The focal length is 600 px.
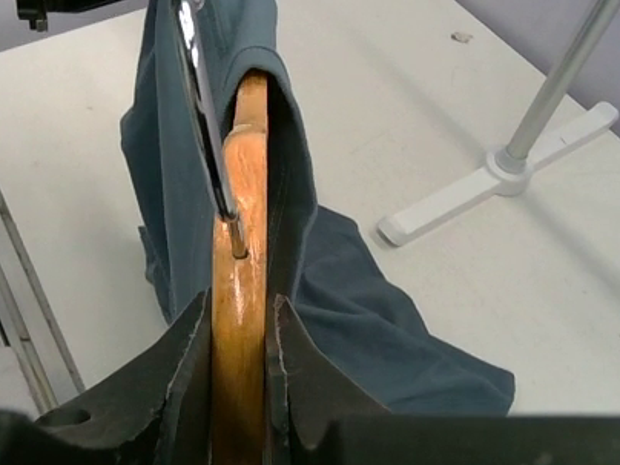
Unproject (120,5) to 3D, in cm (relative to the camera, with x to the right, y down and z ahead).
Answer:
(-27.7, -33.2, 86.0)

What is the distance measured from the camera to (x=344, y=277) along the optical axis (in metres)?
0.60

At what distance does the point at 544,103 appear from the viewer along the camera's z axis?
2.040ft

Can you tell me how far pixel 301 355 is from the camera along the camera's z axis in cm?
10.1

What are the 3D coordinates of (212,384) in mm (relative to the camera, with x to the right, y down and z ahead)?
(-20, 31, 120)

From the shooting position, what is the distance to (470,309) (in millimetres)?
619

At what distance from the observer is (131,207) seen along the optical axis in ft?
2.13

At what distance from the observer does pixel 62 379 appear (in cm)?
53.7

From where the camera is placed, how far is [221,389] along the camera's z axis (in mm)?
120

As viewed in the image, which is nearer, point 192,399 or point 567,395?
point 192,399

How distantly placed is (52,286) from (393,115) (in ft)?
1.49

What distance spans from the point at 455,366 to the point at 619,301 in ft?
0.69

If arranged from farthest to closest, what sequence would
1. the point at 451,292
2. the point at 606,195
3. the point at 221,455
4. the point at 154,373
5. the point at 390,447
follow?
the point at 606,195 → the point at 451,292 → the point at 221,455 → the point at 154,373 → the point at 390,447

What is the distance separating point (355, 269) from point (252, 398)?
0.50 m

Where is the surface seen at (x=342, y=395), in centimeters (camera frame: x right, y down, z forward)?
(0.5, 2.3, 8.5)

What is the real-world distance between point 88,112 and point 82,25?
19.0cm

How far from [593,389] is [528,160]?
0.879ft

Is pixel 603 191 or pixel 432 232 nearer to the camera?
pixel 432 232

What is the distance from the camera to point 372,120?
2.506ft

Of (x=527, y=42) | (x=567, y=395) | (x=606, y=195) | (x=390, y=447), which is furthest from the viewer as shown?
(x=527, y=42)

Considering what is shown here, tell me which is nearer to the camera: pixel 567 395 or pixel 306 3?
pixel 567 395

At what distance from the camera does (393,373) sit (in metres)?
0.54

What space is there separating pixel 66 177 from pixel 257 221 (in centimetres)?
60.0
